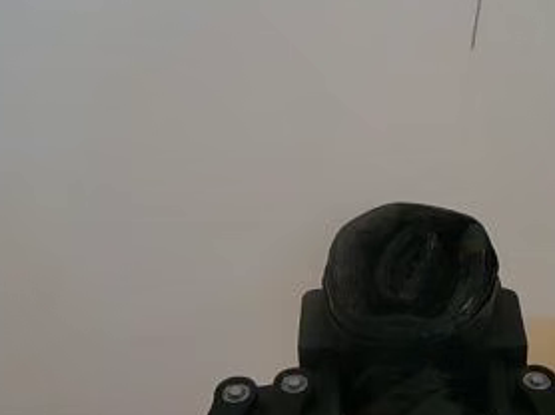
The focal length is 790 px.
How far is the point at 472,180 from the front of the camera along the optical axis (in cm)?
54.5

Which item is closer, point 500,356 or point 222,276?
point 500,356

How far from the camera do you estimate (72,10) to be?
35.3cm

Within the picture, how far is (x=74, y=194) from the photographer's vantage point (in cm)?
38.2

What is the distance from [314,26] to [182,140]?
9.6 centimetres

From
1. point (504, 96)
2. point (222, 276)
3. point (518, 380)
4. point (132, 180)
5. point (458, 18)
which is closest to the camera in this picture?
point (518, 380)

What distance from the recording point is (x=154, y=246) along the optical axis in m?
0.41

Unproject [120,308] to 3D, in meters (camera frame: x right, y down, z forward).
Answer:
(-0.079, 0.052, 0.416)

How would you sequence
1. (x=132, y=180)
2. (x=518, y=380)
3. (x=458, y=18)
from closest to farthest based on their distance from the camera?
1. (x=518, y=380)
2. (x=132, y=180)
3. (x=458, y=18)

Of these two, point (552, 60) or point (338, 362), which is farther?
point (552, 60)

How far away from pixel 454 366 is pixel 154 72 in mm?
259

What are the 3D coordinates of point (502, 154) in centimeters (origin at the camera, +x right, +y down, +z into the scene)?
(16.3, -3.9, 55.8)

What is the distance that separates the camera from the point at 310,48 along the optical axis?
16.98 inches

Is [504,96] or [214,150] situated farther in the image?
[504,96]

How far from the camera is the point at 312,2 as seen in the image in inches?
16.67

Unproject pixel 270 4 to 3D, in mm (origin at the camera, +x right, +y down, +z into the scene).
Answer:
(-3, -104, 409)

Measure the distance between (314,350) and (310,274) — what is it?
1.044 feet

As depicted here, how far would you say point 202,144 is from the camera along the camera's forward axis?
0.41 meters

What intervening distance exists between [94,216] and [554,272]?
1.341ft

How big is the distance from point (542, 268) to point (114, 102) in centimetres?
39.8

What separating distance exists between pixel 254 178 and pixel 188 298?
0.07 meters

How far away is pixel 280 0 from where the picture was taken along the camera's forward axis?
41.1cm

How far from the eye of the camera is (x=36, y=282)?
0.39 meters
